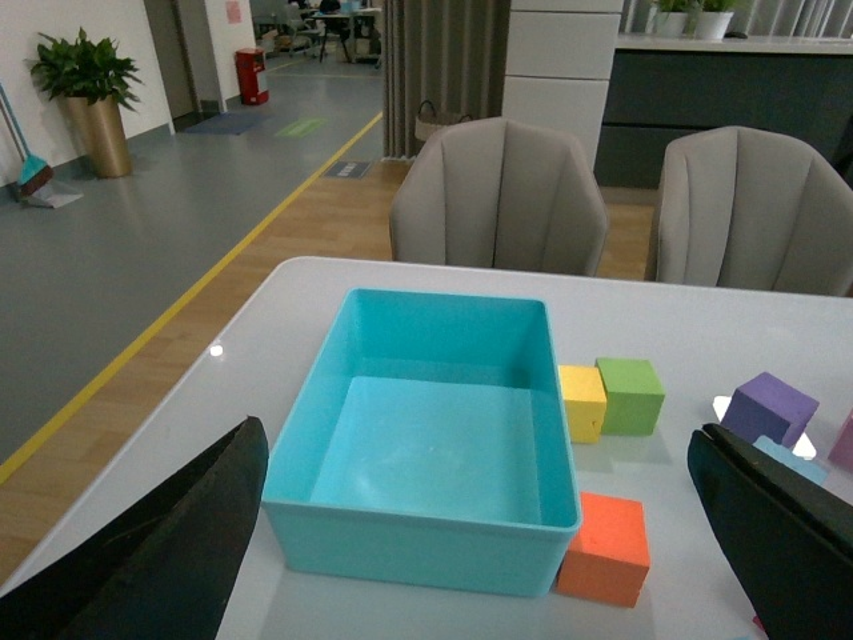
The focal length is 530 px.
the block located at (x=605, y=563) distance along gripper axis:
7.1 in.
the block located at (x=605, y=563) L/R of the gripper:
Right.
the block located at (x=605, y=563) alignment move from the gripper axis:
5.0 in to the right and 11.2 in down.
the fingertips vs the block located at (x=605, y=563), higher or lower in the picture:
Higher.
